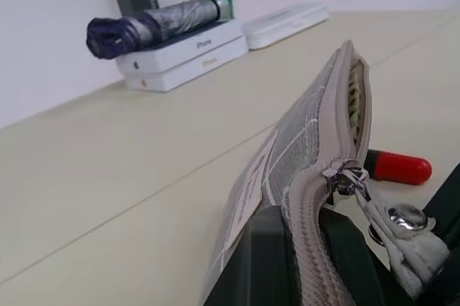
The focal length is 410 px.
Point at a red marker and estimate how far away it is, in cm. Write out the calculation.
Position in the image: (385, 166)
Opposite edges: (396, 181), (400, 154)
Span in the image = √((400 − 396)² + (181 − 154)²) = 27 px
Real span ≈ 1.7 cm
Distance = focal length × real span ÷ span in the image = 410 × 1.7 ÷ 27 = 25.8 cm
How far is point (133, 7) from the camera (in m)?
0.814
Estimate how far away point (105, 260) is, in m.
0.255
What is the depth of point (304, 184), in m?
0.088
